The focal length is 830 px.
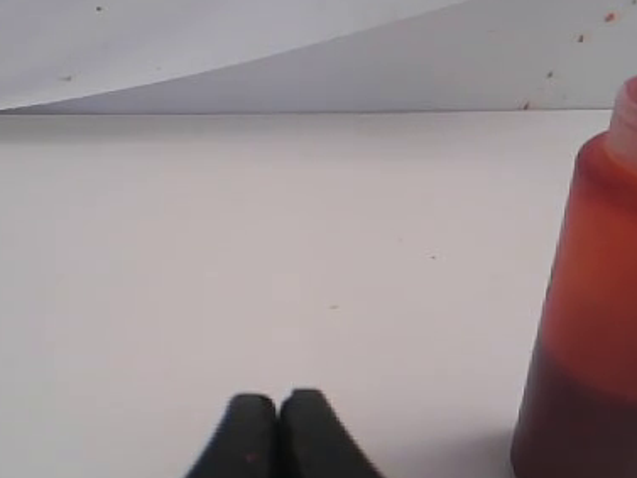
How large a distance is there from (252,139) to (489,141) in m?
0.187

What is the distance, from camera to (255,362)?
0.420m

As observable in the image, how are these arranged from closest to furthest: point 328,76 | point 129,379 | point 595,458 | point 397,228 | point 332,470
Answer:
point 332,470, point 595,458, point 129,379, point 397,228, point 328,76

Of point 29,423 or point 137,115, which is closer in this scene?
point 29,423

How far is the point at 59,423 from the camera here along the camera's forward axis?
37.5 cm

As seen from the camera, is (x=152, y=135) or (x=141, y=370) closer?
(x=141, y=370)

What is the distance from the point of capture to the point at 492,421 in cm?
38.9

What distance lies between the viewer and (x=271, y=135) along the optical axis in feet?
2.186

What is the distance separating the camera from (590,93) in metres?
0.719

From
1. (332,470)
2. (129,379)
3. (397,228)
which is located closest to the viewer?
(332,470)

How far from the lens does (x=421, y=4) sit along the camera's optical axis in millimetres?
636

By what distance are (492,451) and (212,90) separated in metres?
0.411

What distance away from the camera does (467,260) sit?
51.2 cm

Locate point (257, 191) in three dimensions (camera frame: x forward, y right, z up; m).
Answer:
(0.583, -0.043, 0.033)

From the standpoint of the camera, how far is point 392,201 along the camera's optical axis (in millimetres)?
577

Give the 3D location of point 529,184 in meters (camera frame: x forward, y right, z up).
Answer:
(0.603, 0.149, 0.038)

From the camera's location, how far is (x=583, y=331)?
11.78 inches

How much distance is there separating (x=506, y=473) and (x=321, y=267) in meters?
0.179

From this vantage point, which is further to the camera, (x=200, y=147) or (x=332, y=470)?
(x=200, y=147)

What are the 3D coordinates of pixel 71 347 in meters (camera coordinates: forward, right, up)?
(0.424, -0.128, -0.056)

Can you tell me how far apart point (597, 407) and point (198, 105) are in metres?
0.467

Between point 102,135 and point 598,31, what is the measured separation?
40.2cm

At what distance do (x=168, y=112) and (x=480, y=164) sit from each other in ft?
0.850
